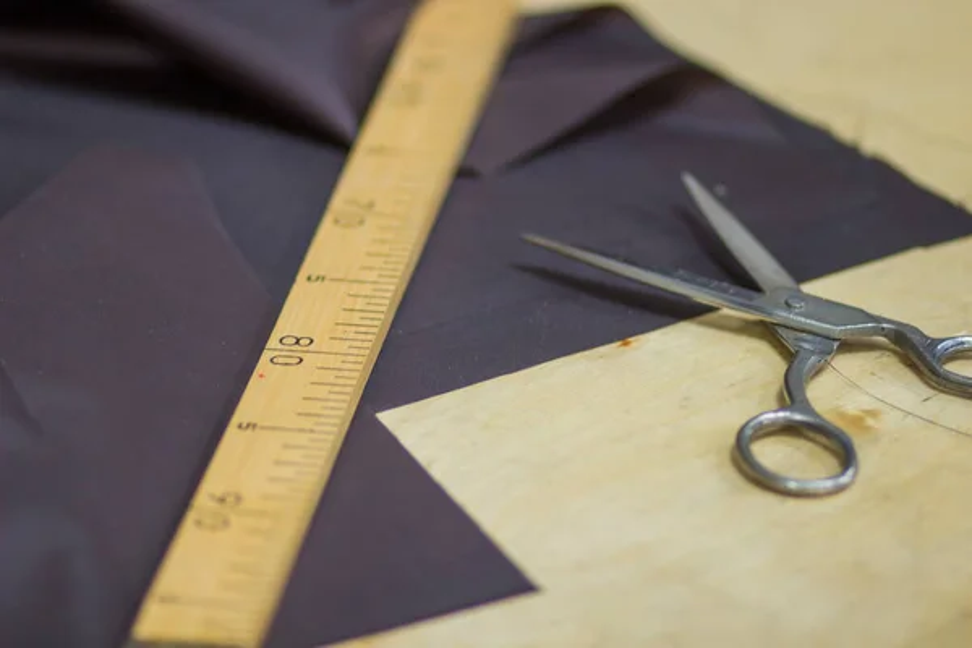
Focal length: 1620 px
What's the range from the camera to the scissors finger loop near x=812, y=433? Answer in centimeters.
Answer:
It's 65.3 centimeters away.
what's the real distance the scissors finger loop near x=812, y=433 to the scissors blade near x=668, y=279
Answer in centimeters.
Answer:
Straight line: 10.1 centimeters.
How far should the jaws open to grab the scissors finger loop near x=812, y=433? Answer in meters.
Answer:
Around 0.049 meters across.
